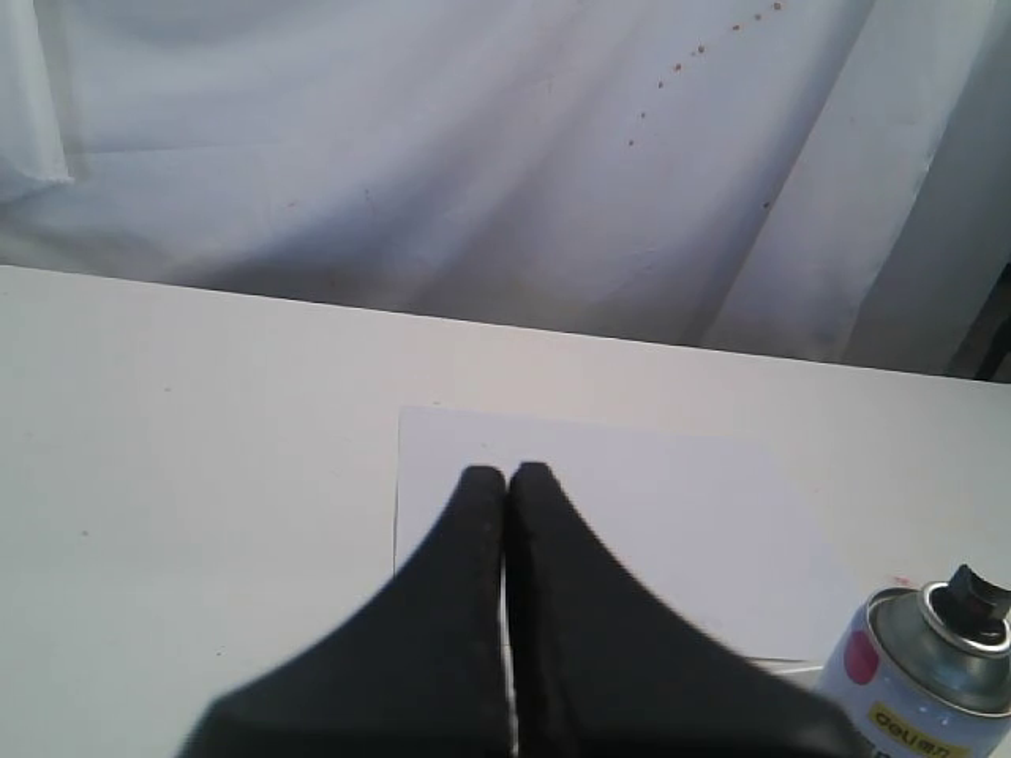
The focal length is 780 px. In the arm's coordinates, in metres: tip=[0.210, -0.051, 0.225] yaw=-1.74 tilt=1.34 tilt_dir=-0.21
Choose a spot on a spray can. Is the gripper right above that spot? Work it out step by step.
Spray can: at (918, 671)
Where the gripper would land: below the image
Gap right in the image ~ 0.185 m
Gap up in the image ~ 0.093 m
Image right, in the arm's axes = (cos(yaw), sin(yaw)) = (cos(-1.74), sin(-1.74)) = (-0.168, -0.986)
Image up, in the arm's axes = (-sin(yaw), cos(yaw)) = (0.986, -0.168)
Move = gap right * image right + gap up * image up = 0.185 * (-0.168, -0.986) + 0.093 * (0.986, -0.168) = (0.061, -0.198) m
Goal = tip + move = (0.210, -0.051) + (0.061, -0.198) = (0.271, -0.249) m
Length of the move = sqrt(0.061**2 + (-0.198)**2) = 0.207 m
Lined up (within 0.02 m)? 0.207 >= 0.02, so no
